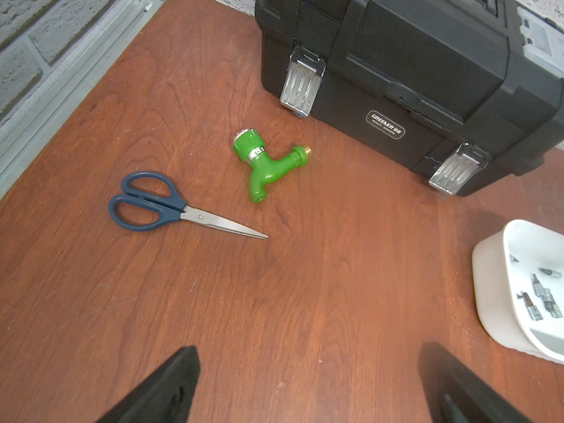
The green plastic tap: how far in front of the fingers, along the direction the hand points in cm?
23.3 cm
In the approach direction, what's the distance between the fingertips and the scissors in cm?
18.2 cm
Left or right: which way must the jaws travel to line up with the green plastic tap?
Left
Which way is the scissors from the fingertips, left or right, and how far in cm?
Left 15.7 cm
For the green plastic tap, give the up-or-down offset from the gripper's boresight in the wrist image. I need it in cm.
Up 0.3 cm
